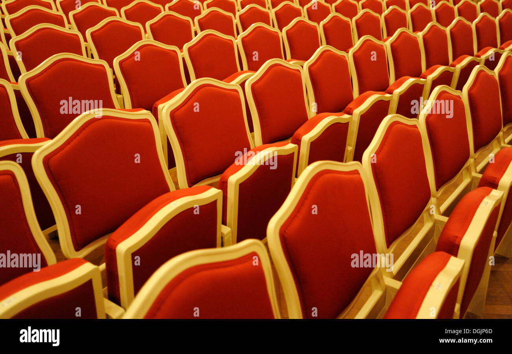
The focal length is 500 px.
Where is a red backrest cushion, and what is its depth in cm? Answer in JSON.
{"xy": [335, 244], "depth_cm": 147.1}
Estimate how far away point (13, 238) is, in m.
1.535
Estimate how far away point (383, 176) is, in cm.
173.4
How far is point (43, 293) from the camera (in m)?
1.240
